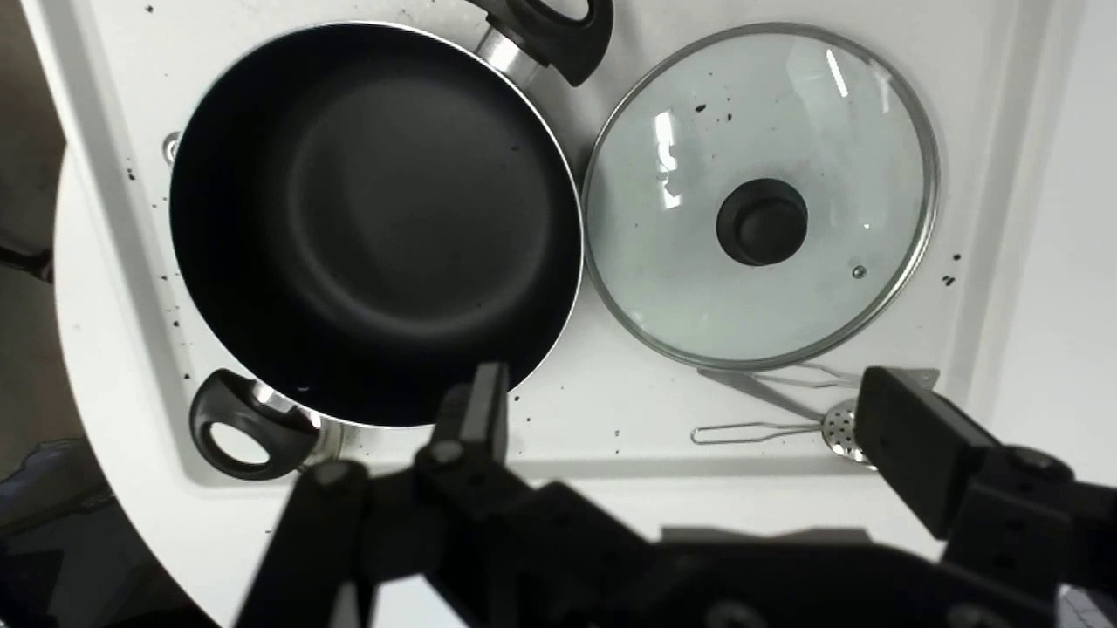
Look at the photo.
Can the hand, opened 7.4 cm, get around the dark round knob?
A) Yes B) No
A) Yes
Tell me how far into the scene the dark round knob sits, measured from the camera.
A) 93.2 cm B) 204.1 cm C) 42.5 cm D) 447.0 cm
C) 42.5 cm
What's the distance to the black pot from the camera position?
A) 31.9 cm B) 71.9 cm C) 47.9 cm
C) 47.9 cm
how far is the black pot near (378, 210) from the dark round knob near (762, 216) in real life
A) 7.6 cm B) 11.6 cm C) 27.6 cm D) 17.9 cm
C) 27.6 cm
